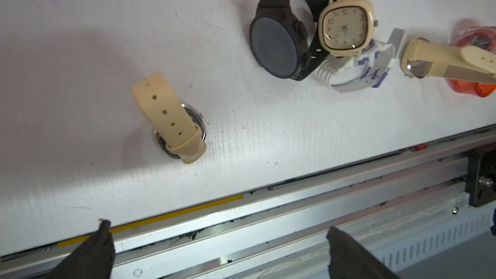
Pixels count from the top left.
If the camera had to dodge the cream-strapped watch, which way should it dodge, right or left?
right
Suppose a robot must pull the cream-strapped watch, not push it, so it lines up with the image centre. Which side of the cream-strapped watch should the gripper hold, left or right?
right
